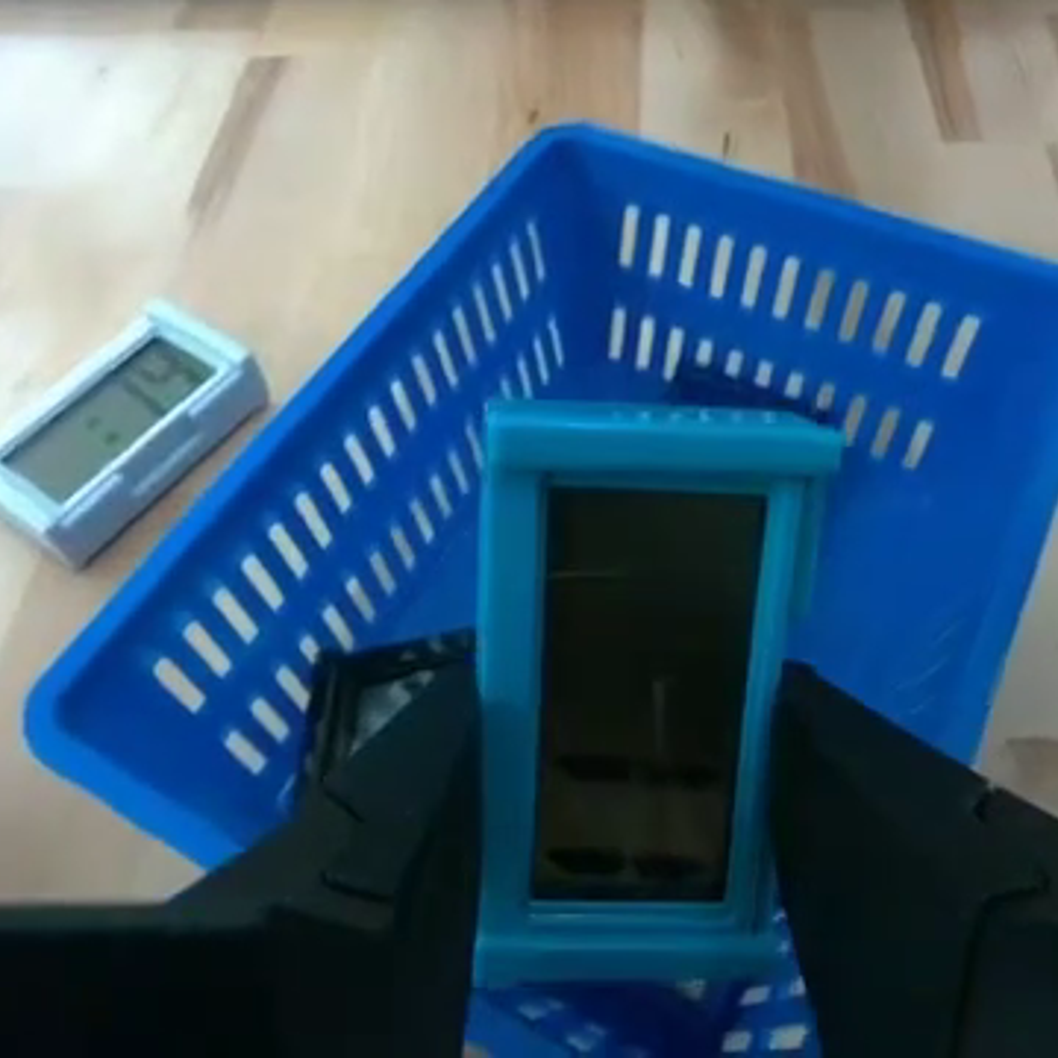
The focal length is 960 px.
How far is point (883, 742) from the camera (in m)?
0.084
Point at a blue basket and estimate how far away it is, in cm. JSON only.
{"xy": [636, 268], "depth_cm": 20.5}
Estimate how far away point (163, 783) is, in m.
0.140
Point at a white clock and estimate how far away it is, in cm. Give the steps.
Position in the image: (139, 412)
Endpoints: (12, 524), (228, 339)
Size in pixels = √((228 - 12)² + (524 - 339)²) = 284 px
Physical size ≈ 6.3 cm
Distance = focal length × physical size / size in pixels = 960 × 6.3 / 284 = 21.3 cm
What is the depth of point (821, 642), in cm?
18.8
